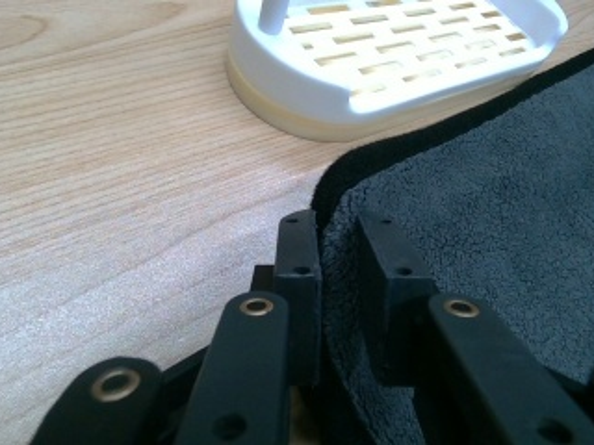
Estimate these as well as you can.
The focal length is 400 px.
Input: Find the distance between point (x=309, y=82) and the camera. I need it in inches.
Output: 4.8 inches
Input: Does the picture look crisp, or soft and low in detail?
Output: Soft and low in detail
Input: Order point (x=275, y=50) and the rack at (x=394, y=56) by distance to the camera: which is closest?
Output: point (x=275, y=50)
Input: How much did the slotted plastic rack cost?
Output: Can't tell from the photo
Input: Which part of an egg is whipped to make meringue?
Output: The egg white
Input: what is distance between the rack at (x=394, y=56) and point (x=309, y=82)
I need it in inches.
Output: 2.3 inches
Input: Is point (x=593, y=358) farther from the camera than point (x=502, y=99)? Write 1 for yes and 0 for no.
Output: 0
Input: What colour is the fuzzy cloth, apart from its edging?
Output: Dark bluish grey
